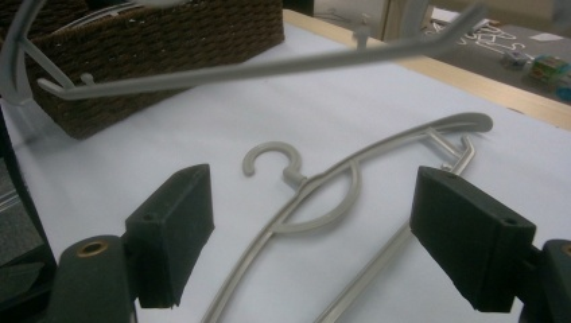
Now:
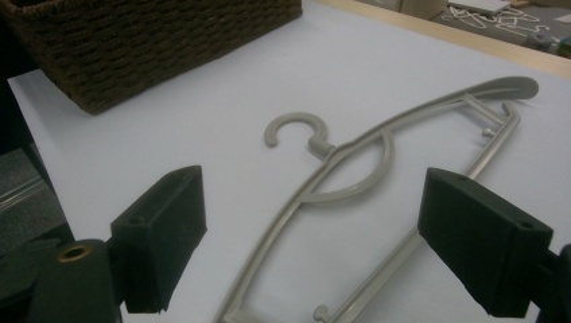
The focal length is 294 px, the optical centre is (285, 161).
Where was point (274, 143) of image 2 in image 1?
[251, 172]
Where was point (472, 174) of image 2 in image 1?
hidden
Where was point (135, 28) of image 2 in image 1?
[121, 59]
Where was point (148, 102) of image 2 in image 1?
[133, 128]
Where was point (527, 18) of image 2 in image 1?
[504, 35]
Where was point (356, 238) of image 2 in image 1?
[322, 267]
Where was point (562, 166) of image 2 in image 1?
[508, 198]
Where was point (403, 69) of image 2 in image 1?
[375, 99]
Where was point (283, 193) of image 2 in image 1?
[257, 222]
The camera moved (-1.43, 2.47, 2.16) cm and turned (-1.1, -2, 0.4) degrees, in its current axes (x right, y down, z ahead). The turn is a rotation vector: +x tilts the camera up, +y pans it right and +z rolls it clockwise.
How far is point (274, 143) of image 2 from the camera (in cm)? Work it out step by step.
Same point in image 1: (251, 172)
Lens distortion: small
With the camera's turn undone = (251, 172) rotated by (1.1, 2, -0.4) degrees = (261, 167)
Disparity in y = 167 - 143 = 24 px
Pixels from centre = 167 - 161 = 6 px
Depth = (focal length * move down - pixels from centre * move ahead) / disparity = (294 * 2.47 - 6 * 2.16) / 24 = (726.18 - 12.96) / 24 = 713.22 / 24 = 29.7 cm
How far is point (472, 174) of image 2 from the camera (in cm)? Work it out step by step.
Same point in image 1: hidden, so can't triangulate
Depth ~ 24.9 cm
